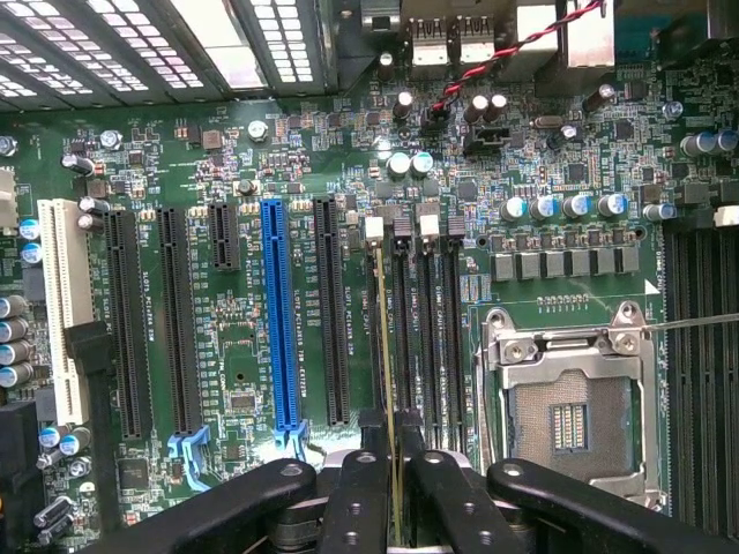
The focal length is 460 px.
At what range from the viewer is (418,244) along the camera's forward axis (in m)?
0.183

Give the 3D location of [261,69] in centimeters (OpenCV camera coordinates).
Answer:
(-3.8, -7.5, 15.9)

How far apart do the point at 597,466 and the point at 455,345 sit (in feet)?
0.260

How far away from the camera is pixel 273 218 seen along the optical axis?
0.176 metres

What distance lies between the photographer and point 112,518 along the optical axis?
18.1 centimetres

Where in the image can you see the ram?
(387, 369)

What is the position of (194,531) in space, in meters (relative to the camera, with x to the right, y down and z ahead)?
(-0.030, 0.043, 0.077)

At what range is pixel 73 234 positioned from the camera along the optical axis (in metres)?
0.172

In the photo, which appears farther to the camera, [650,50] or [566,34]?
[650,50]

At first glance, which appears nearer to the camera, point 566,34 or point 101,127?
point 566,34

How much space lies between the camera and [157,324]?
0.605ft

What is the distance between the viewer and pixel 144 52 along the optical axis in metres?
0.140

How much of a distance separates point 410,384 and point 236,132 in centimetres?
12.5

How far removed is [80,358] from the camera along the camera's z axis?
16.1cm

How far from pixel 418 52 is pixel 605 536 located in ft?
0.524

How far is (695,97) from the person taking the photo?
0.616ft

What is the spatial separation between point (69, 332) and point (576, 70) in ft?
0.666

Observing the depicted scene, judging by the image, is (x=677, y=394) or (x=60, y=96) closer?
(x=60, y=96)
